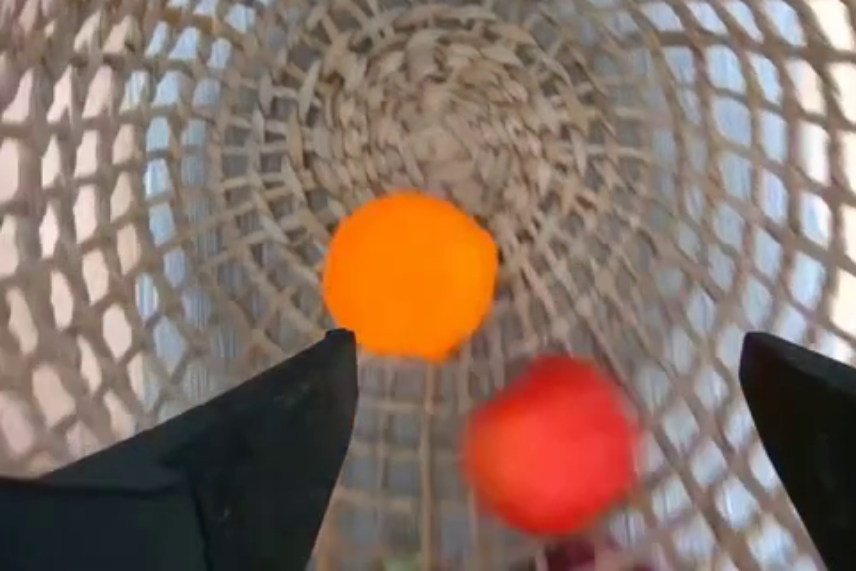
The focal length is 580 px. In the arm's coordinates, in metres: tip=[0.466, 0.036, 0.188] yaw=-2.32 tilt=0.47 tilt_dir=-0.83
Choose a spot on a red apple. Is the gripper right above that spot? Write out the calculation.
Red apple: pixel (550, 447)
Going straight down, the gripper lands at: (510, 328)
Error right in the picture ≈ 0.010 m
Error up in the picture ≈ -0.040 m
Picture right, in the arm's axes = (cos(yaw), sin(yaw)) = (cos(-2.32), sin(-2.32)) = (-0.681, -0.732)
Picture up, in the arm's axes = (-sin(yaw), cos(yaw)) = (0.732, -0.681)
Move = error right * picture right + error up * picture up = 0.010 * (-0.681, -0.732) + (-0.040) * (0.732, -0.681) = (-0.036, 0.020) m
Target = tip + move = (0.466, 0.036) + (-0.036, 0.020) = (0.430, 0.056) m
Length of the move = sqrt((-0.036)^2 + 0.020^2) = 0.041 m
Lined up (within 0.02 m)? 0.041 >= 0.02, so no
